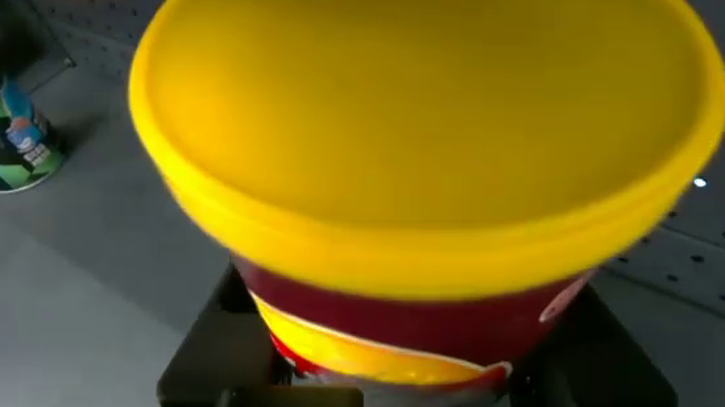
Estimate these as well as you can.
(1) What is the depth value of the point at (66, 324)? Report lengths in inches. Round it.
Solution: 10 inches
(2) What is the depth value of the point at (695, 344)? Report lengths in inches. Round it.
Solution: 9 inches
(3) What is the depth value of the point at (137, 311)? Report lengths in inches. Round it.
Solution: 10 inches
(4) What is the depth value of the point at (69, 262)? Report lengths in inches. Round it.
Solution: 11 inches
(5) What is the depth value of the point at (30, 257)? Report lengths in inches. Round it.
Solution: 11 inches
